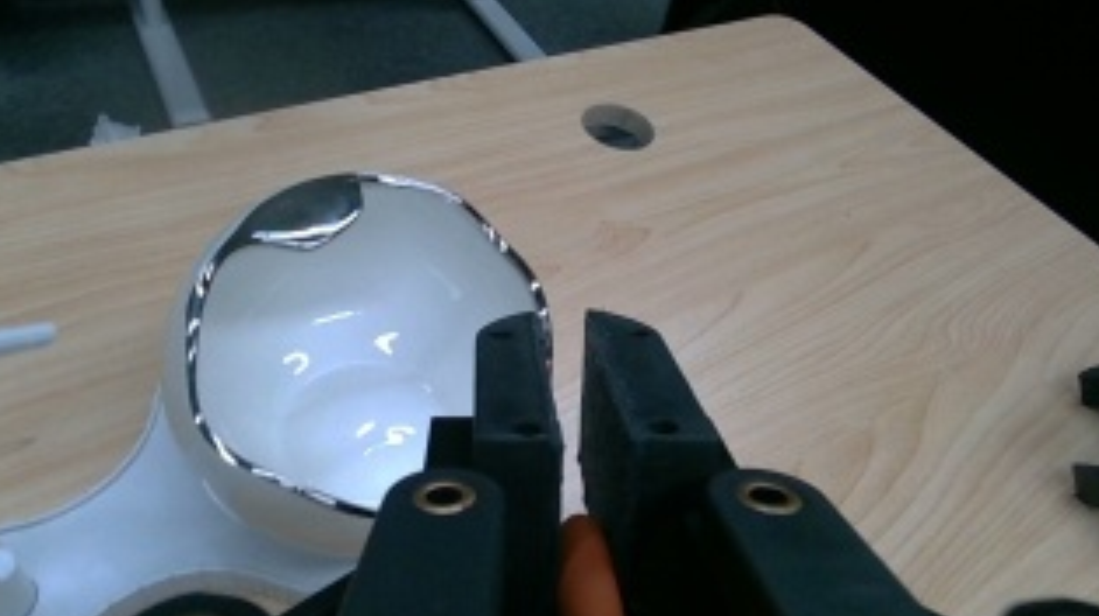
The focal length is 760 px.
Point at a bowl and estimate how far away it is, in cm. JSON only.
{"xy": [344, 288], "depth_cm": 30.6}
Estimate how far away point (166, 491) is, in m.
0.288
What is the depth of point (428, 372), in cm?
32.8
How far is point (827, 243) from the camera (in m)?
0.465
